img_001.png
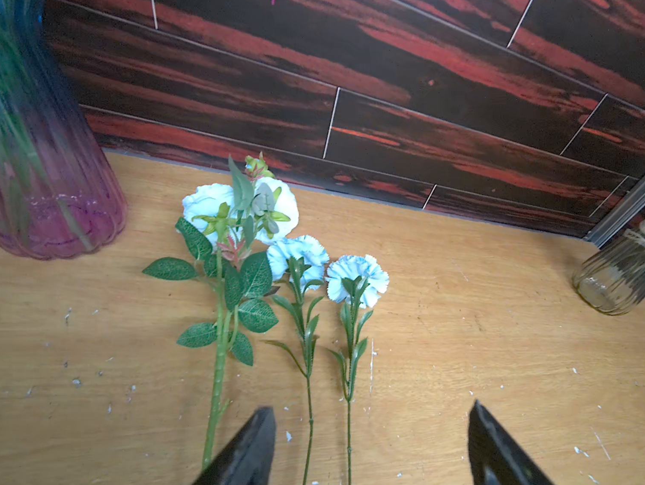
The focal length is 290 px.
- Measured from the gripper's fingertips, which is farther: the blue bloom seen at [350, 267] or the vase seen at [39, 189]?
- The vase
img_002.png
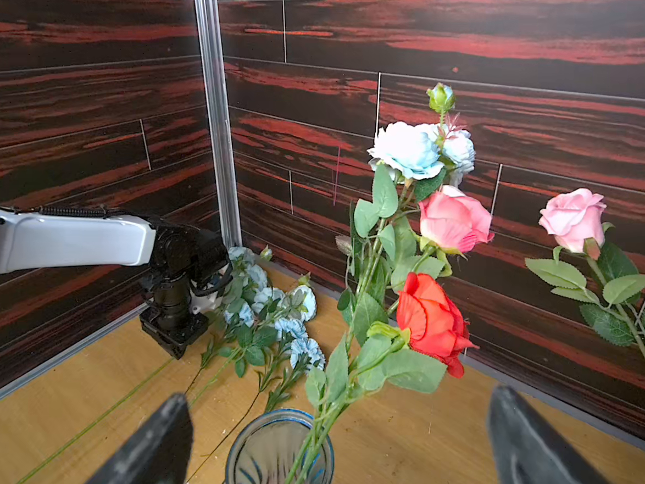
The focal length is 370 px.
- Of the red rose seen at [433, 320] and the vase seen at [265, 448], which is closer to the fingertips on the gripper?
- The red rose
